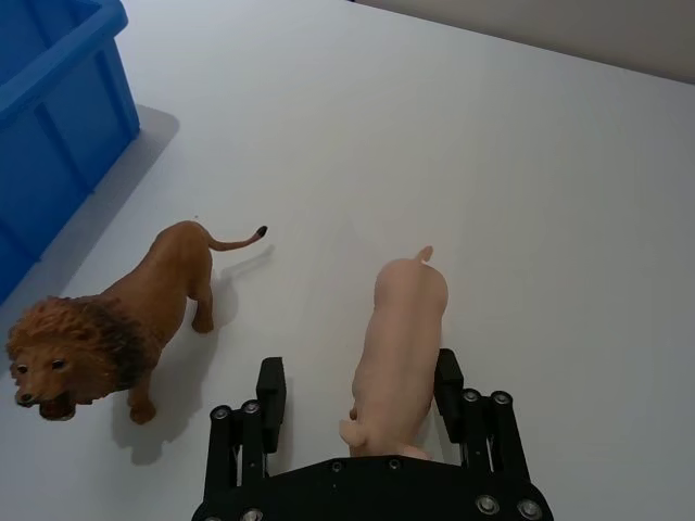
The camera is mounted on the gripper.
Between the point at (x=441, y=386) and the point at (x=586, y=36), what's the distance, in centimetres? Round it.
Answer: About 38 cm apart.
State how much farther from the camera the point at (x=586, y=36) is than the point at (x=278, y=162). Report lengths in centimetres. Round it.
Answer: It's 11 cm deeper.
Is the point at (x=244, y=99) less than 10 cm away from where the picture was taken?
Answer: no
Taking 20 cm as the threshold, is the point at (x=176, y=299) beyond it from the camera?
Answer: no
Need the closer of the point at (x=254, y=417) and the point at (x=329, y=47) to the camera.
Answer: Should be the point at (x=254, y=417).
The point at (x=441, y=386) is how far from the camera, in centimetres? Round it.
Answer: It's roughly 16 cm from the lens.
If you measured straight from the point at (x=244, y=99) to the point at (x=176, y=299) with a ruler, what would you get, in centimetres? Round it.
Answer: Roughly 19 cm.
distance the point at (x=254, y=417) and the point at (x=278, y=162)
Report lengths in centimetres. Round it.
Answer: Looks like 17 cm.
